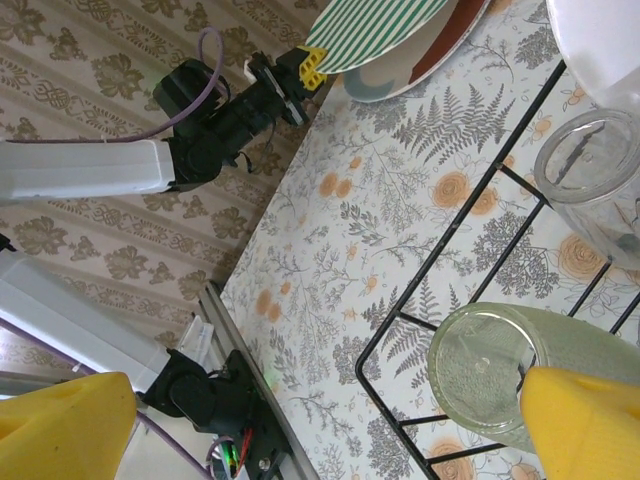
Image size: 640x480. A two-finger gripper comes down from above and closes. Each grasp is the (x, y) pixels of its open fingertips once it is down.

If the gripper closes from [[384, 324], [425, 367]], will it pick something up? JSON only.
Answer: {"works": true}

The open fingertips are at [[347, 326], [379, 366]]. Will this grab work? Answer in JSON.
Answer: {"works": false, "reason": "finger_hits_object"}

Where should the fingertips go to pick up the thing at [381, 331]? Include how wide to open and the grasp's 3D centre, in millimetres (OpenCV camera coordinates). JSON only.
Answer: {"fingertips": [[389, 335], [416, 357]], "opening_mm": 28, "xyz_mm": [54, 72, 266]}

